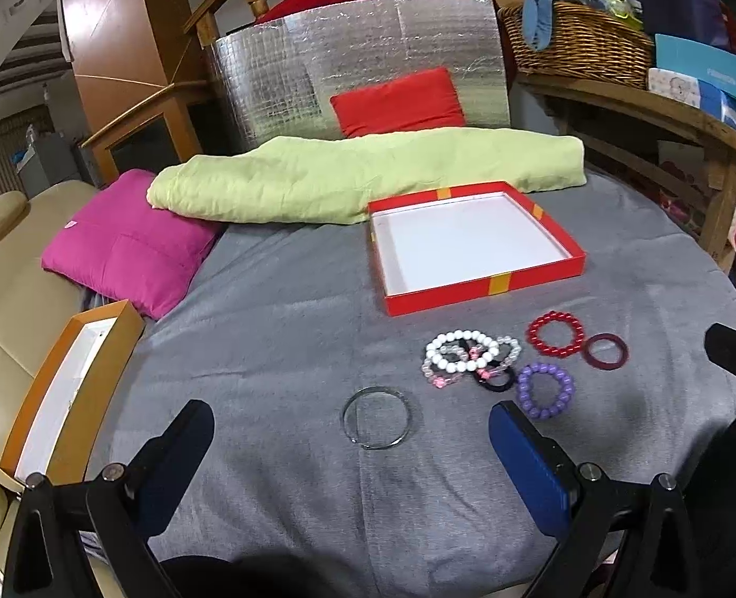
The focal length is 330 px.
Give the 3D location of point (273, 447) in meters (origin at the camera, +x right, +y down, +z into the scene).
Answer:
(-0.086, 0.137, 0.267)

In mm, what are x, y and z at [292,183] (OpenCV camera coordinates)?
(-133, -208, 543)

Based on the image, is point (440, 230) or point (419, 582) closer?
point (419, 582)

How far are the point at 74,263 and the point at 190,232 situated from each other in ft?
0.871

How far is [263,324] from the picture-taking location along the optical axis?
1.329ft

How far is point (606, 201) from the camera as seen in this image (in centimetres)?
50.6

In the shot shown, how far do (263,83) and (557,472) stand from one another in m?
1.222

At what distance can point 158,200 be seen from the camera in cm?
52.1

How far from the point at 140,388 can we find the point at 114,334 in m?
0.117

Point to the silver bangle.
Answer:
(376,418)

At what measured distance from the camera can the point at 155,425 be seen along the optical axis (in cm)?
30.5

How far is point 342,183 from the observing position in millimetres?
549

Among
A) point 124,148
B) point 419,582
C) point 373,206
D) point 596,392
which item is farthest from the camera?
point 124,148

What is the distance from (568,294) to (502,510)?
26.0 centimetres

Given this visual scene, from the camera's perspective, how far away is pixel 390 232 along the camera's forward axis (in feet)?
1.698

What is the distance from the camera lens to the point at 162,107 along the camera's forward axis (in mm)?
721

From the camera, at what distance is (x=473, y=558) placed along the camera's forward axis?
16.8 cm

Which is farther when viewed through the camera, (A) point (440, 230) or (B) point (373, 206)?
(B) point (373, 206)
